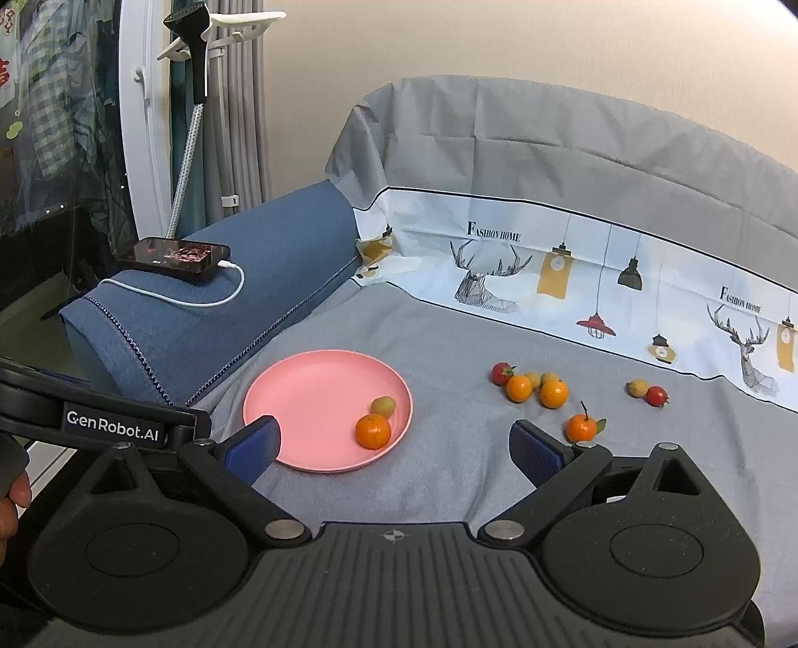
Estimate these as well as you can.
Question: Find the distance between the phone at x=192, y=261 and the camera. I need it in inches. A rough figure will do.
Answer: 16 in.

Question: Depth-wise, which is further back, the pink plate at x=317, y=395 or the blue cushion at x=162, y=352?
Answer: The pink plate.

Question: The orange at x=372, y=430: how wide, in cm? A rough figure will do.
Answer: 4 cm.

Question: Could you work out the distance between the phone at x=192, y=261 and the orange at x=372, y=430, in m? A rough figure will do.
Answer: 0.29 m.

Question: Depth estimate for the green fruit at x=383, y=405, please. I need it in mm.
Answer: 425 mm.

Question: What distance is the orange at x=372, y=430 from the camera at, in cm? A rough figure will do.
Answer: 39 cm.

